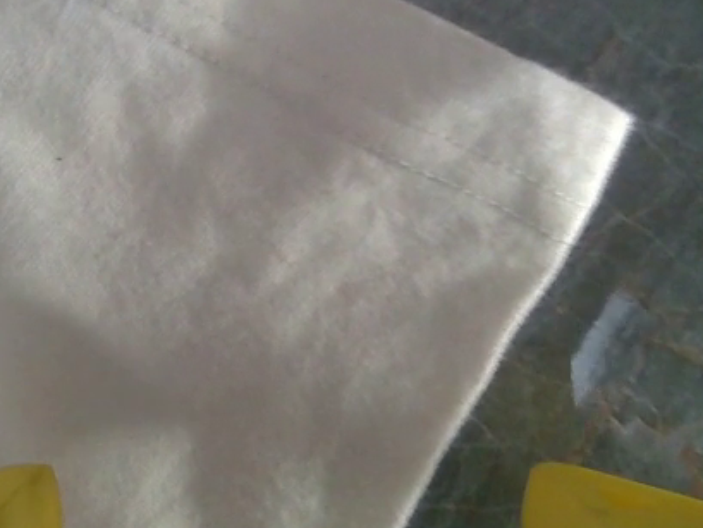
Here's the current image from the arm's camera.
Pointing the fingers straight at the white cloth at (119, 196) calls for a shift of 0.028 m left and 0.031 m up.
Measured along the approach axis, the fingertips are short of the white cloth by 0.033 m.
